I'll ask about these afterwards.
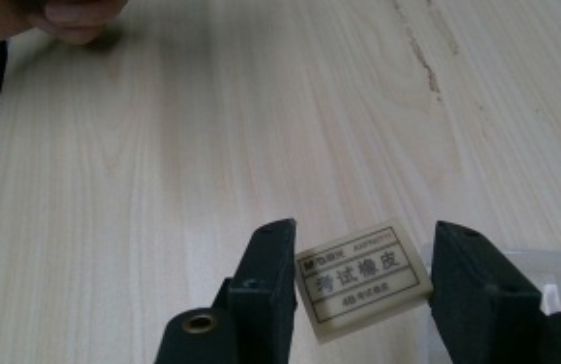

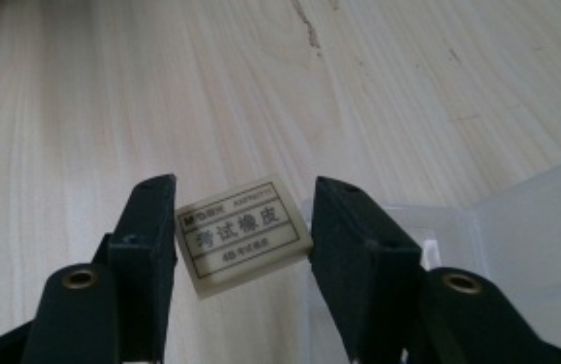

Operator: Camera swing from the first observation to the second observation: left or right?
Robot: Right
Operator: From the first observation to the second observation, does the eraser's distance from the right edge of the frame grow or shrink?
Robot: Grow
